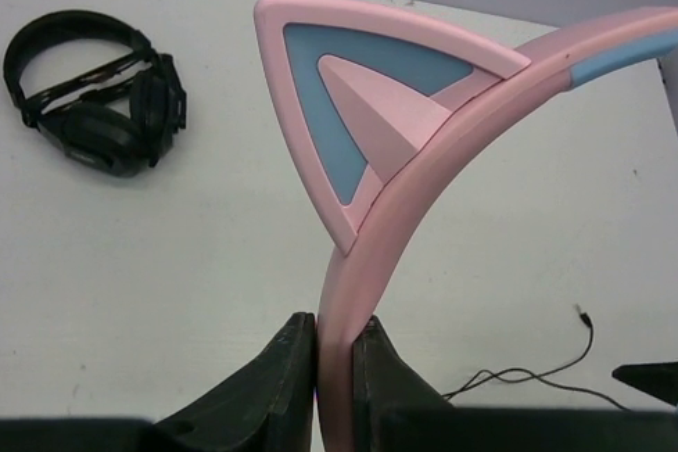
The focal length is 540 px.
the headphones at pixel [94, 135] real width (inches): 8
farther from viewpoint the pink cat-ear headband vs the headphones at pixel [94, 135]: headphones
